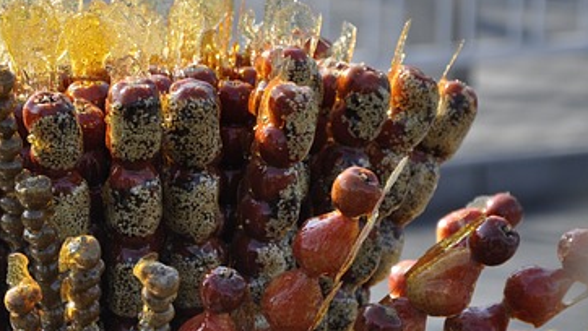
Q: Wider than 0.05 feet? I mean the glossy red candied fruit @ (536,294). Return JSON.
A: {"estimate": true}
